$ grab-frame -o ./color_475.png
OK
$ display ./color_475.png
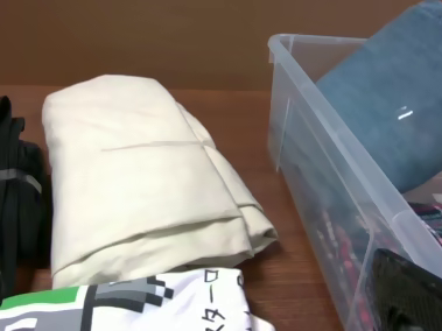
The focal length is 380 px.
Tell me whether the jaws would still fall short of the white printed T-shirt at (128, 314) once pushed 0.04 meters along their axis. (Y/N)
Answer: Y
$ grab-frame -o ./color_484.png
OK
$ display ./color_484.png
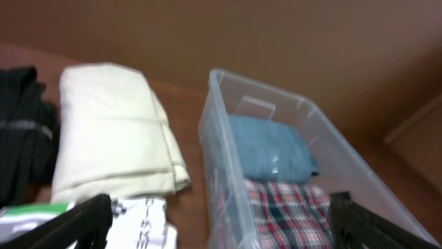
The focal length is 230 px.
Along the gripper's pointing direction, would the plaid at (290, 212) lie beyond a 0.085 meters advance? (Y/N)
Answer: Y
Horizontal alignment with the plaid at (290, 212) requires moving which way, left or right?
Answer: From what I can see, right.
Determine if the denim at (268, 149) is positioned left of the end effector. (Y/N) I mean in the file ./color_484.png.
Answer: N
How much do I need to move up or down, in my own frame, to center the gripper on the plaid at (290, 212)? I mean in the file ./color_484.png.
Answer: You need 0.204 meters down.
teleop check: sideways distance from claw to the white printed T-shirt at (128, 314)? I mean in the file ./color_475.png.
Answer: 0.035 meters to the left to line up with the white printed T-shirt at (128, 314).
